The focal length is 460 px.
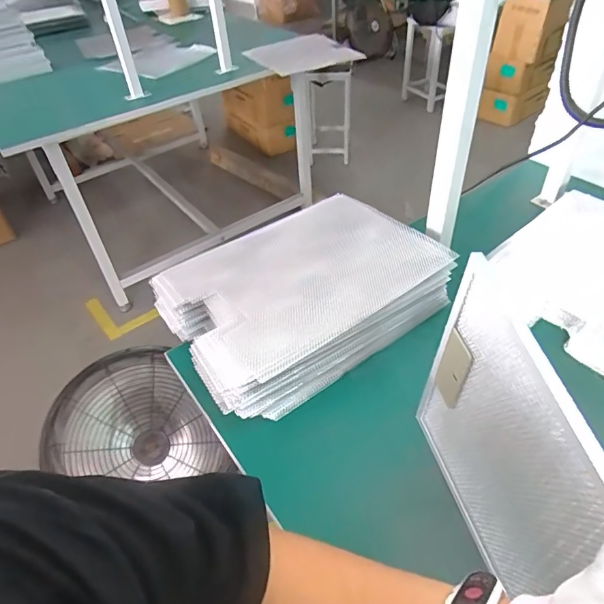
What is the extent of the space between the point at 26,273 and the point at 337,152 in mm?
1560

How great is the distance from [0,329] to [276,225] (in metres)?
1.638

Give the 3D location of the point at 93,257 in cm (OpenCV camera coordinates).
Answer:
(-87.2, -18.7, 193.8)

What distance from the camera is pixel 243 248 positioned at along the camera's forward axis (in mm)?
694

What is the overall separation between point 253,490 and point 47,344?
1.753m

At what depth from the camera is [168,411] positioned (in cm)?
109.8

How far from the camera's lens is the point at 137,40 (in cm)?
173.3

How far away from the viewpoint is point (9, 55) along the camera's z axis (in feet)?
4.779

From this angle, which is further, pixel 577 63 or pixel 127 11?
pixel 127 11

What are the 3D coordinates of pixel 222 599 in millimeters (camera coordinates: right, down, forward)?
(-52, 193, 300)

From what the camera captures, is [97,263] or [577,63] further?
[97,263]

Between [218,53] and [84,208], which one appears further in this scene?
[84,208]

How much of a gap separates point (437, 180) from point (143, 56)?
4.750 ft

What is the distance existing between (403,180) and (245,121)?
0.909 m

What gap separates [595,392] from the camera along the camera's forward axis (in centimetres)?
60.2

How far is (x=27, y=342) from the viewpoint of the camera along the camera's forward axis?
1.844 metres

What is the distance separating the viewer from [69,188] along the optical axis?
2164 millimetres

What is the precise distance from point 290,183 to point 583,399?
73.15 inches

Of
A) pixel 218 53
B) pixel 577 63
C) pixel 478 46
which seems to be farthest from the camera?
pixel 218 53

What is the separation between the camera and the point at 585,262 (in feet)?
2.318

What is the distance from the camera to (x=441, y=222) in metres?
0.690

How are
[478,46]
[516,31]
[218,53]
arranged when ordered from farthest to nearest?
[516,31]
[218,53]
[478,46]

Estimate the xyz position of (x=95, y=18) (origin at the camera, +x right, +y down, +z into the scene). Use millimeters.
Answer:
(-901, -1241, 2023)
